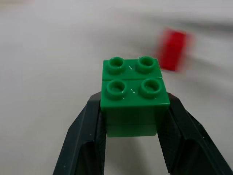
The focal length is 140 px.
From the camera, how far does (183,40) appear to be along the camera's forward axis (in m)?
0.17

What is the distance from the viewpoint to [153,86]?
0.07 m

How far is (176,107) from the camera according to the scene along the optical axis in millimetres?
71

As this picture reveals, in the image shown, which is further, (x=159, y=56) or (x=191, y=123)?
(x=159, y=56)

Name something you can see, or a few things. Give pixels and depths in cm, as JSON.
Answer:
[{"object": "green cube", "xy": [133, 95], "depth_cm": 7.2}]

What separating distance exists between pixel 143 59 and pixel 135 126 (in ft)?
0.13

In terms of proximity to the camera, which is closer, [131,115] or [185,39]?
[131,115]

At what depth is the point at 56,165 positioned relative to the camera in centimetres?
5.3

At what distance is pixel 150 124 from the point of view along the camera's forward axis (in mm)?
81

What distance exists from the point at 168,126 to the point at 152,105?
0.51 inches

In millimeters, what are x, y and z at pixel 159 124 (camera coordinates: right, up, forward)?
(25, -21, 81)

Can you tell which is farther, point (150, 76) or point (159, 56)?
point (159, 56)

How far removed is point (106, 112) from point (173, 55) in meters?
0.14

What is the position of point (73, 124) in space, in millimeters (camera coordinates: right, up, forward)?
(-20, -17, 65)

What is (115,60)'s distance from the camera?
84 millimetres

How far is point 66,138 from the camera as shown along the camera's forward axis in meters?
0.06

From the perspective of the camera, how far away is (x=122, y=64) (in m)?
0.08
